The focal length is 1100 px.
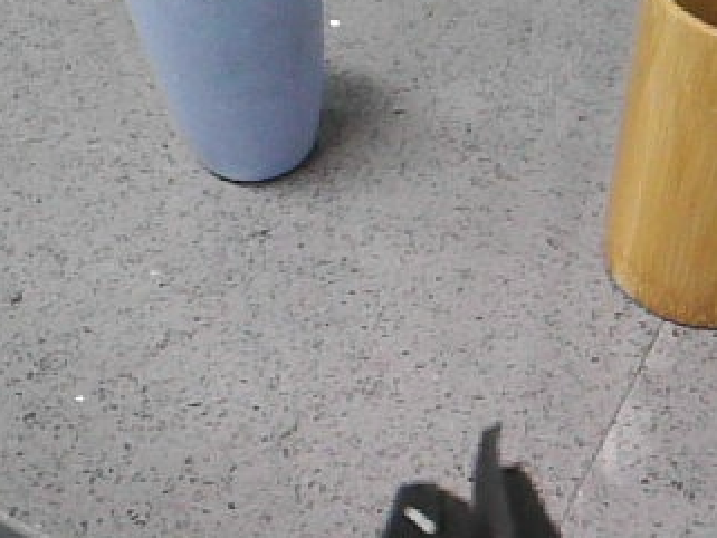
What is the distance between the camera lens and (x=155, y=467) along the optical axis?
390 mm

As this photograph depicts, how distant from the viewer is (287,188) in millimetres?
480

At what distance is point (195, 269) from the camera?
0.45 meters

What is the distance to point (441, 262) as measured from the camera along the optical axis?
1.461 ft

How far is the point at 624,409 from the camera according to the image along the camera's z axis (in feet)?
1.28

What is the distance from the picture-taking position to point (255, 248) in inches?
18.04

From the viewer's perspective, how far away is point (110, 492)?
0.39 m

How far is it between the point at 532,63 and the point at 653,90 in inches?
7.12

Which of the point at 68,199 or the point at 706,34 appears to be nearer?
the point at 706,34

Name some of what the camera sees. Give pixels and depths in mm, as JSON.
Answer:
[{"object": "cup", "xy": [224, 30], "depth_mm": 410}]

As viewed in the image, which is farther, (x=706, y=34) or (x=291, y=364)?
(x=291, y=364)

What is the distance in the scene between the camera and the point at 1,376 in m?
0.42

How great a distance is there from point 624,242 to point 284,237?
0.461 feet

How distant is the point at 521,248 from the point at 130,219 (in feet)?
0.54

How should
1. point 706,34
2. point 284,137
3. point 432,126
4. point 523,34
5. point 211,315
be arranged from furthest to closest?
point 523,34
point 432,126
point 284,137
point 211,315
point 706,34

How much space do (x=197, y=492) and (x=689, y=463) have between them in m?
0.17

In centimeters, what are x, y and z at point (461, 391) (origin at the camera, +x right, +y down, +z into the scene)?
(3.8, 4.5, 40.2)

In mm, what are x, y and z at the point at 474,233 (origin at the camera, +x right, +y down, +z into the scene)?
(48, -15, 455)
